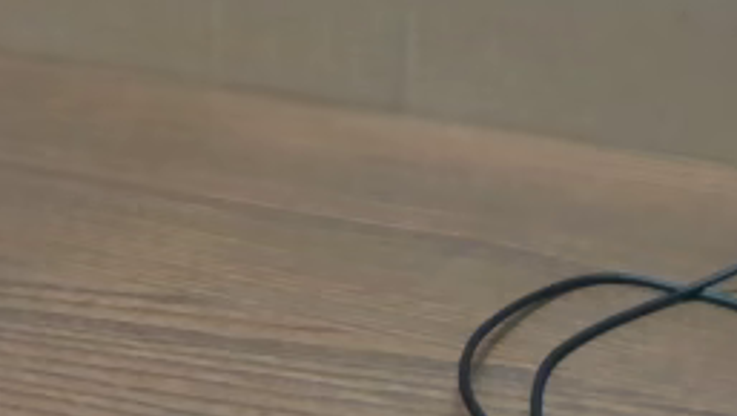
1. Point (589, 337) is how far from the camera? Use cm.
That's 43.0 cm.
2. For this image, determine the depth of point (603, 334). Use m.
Roughly 0.433 m.
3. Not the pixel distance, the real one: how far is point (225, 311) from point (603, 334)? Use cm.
Roughly 17.6 cm in a straight line.
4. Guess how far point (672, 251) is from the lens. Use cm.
50.1 cm.
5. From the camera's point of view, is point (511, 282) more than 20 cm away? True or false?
True.
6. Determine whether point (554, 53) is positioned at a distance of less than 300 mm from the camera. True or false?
False.
